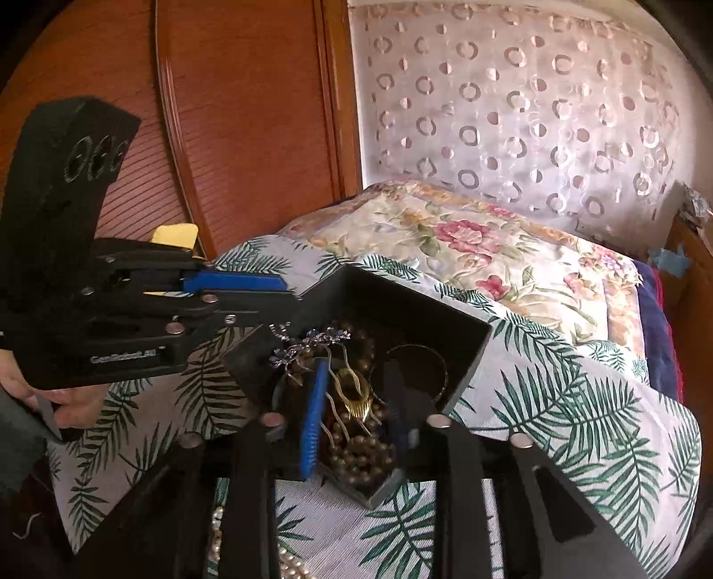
The silver flower hairpin @ (x=312, y=340) lies at roughly 19.9cm from the camera.
Between the black open box @ (x=445, y=329) and the wooden wardrobe @ (x=232, y=112), the one that lies farther from the camera is the wooden wardrobe.
Ranking pixel (x=211, y=223) and the gold hair comb @ (x=354, y=394) by depth, the farther comes out as pixel (x=211, y=223).
